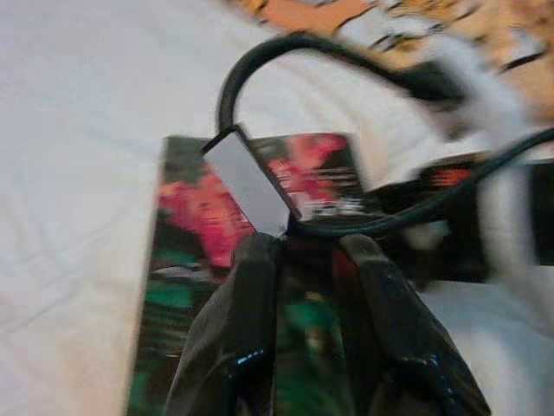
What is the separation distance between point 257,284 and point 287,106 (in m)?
0.252

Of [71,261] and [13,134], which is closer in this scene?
[71,261]

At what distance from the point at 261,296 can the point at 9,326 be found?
15.5 centimetres

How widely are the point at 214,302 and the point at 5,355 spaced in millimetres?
139

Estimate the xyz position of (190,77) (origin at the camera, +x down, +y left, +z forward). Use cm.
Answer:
(-12.1, 8.3, 31.8)

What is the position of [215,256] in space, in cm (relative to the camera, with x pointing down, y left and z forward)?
(2.4, 3.6, 18.9)

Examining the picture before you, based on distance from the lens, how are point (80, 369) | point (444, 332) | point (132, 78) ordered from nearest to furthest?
point (444, 332) → point (80, 369) → point (132, 78)

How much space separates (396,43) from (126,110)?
284 millimetres

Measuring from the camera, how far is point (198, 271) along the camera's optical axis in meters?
0.181

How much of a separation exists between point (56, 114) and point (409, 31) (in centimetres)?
37.3

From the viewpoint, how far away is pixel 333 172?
0.771 feet

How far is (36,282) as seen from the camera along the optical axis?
0.173 meters

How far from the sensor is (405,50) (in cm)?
36.4

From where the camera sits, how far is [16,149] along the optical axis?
234mm

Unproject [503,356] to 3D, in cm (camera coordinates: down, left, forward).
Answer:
(8.1, -12.2, 19.5)

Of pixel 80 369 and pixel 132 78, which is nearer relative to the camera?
pixel 80 369

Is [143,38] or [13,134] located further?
[143,38]

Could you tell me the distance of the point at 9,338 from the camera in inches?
6.08

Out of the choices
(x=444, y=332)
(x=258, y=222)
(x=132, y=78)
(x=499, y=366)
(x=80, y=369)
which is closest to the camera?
(x=444, y=332)

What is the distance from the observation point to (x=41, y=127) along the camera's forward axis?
9.92 inches

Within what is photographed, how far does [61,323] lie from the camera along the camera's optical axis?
162 mm

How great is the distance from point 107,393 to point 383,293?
5.32 inches

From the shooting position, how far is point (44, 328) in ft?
0.523
